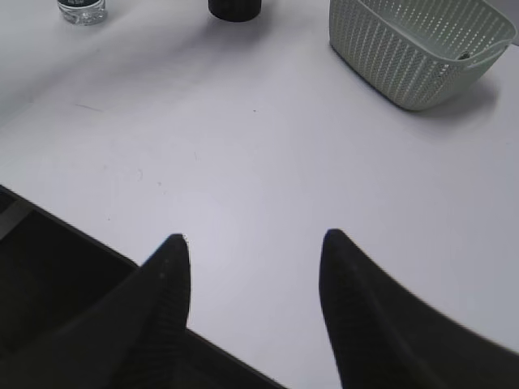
Which gripper-frame move puts the fingers right at the basket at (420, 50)? No need to be exact. right by 7 in; up by 1 in; forward by 13 in
